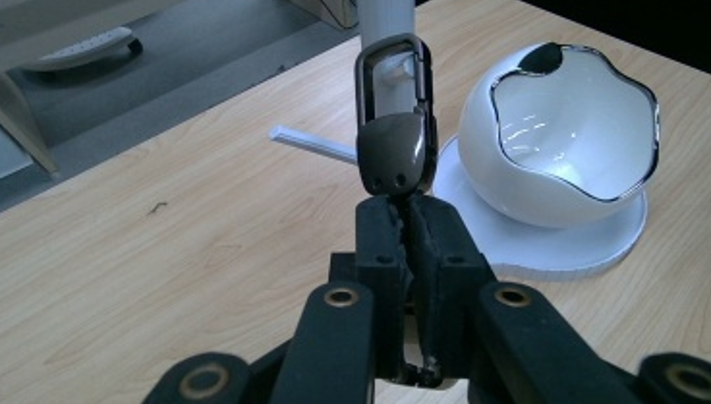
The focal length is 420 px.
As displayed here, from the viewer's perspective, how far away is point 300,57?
1609 millimetres

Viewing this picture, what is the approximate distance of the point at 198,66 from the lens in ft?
5.345

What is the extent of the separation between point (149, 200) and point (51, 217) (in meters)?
0.092

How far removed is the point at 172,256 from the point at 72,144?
52.78 inches

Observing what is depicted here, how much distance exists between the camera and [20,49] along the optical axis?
3.718 feet

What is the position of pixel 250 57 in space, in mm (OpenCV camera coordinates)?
(-409, -563, 1636)

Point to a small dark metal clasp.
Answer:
(395,128)

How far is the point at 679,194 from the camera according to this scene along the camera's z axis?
0.341m

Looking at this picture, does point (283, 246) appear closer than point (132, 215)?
Yes

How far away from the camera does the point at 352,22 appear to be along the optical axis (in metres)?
1.672

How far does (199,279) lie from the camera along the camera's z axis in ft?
1.083

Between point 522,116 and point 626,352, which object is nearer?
point 626,352

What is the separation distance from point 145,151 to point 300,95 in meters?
0.172

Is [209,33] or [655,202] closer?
[655,202]

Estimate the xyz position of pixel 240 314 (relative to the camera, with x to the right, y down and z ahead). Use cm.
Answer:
(-8.5, 8.3, 30.9)

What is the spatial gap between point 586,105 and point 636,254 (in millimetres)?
119

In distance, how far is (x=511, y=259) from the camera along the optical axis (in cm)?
30.2

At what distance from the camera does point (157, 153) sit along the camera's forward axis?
43.0 cm
